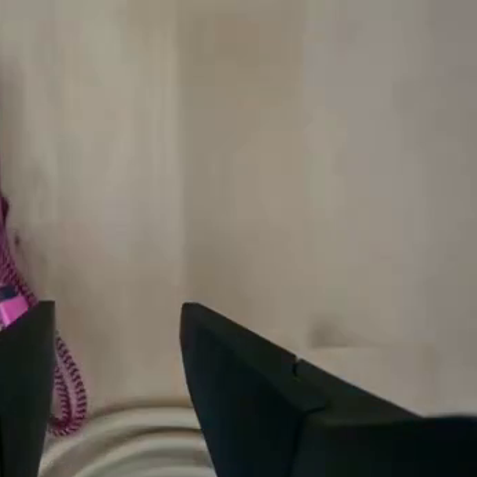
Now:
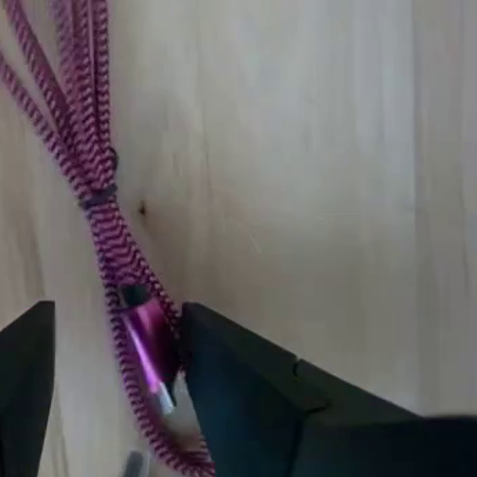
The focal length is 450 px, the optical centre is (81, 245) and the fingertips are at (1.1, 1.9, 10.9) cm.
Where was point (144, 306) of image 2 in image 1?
[11, 300]
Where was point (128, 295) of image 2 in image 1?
[2, 295]
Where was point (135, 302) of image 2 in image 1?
[6, 299]
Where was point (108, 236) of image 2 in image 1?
out of view
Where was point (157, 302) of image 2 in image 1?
[23, 298]
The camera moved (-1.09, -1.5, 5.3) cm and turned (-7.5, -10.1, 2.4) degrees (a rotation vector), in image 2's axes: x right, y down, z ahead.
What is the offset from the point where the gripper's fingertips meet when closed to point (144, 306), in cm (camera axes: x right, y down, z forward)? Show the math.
Same point in image 1: (11, 300)
Lens distortion: small
Without the rotation = (11, 300) rotated by (7.5, 10.1, -2.4) degrees = (92, 242)
Parallax in y = 242 - 306 = -64 px
Pixels from centre = 242 - 245 = -3 px
Depth = (focal length * move down - pixels from centre * move ahead) / parallax = (450 * (-1.5) - (-3) * 5.3) / (-64) = (-675 - (-15.9)) / (-64) = -659.1 / (-64) = 10.3 cm
Right of the camera = (x - centre x) * depth / focal length = (144 - 81) * 10.3 / 450 = 1.4 cm
Down from the camera = (y - centre y) * depth / focal length = (306 - 245) * 10.3 / 450 = 1.4 cm
Offset = (right, down, depth) - fingertips = (1.4, 1.4, 10.3) - (1.1, 1.9, 10.9) = (0.3, -0.5, -0.6) cm
Between the fingers? yes
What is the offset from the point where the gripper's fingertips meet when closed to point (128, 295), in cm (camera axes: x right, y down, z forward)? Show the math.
Same point in image 1: (2, 295)
Lens distortion: small
Without the rotation = (2, 295) rotated by (7.5, 10.1, -2.4) degrees = (83, 237)
Parallax in y = 237 - 295 = -58 px
Pixels from centre = 237 - 245 = -8 px
Depth = (focal length * move down - pixels from centre * move ahead) / parallax = (450 * (-1.5) - (-8) * 5.3) / (-58) = (-675 - (-42.4)) / (-58) = -632.6 / (-58) = 10.9 cm
Right of the camera = (x - centre x) * depth / focal length = (128 - 81) * 10.9 / 450 = 1.1 cm
Down from the camera = (y - centre y) * depth / focal length = (295 - 245) * 10.9 / 450 = 1.2 cm
Offset = (right, down, depth) - fingertips = (1.1, 1.2, 10.9) - (1.1, 1.9, 10.9) = (0.0, -0.7, 0.0) cm
Between the fingers? yes
